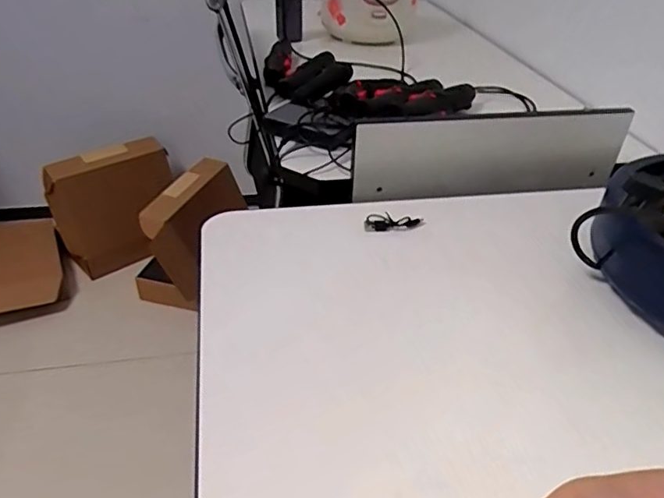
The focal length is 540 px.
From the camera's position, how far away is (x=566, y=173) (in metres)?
0.783

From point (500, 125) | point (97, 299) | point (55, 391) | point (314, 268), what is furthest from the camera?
point (97, 299)

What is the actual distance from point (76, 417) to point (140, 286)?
382 millimetres

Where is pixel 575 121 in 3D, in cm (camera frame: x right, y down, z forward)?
(32.9, -17.2, 73.1)

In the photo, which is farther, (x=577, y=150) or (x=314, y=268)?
(x=577, y=150)

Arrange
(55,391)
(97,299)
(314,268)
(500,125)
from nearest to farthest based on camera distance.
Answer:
(314,268) < (500,125) < (55,391) < (97,299)

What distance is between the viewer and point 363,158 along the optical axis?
27.61 inches

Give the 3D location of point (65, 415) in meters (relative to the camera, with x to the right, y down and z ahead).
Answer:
(-0.705, 0.442, 1.429)

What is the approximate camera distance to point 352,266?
2.113ft

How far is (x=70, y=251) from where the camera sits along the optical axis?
1.674 meters

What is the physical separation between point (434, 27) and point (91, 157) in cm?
99.1

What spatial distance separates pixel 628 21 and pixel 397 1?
756mm

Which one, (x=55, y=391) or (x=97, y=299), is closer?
(x=55, y=391)

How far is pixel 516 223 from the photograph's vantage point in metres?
0.657

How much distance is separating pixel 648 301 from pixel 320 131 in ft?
1.574

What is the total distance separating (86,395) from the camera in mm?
1411

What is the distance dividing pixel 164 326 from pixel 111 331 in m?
0.139

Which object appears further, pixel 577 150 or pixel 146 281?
pixel 146 281

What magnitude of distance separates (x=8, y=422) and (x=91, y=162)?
72.1 centimetres

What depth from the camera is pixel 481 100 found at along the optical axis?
3.113 feet

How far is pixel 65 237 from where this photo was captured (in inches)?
66.05

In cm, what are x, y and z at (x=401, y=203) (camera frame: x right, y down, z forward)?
(8.5, -5.5, 66.1)

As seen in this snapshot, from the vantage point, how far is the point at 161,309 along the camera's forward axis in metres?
1.522
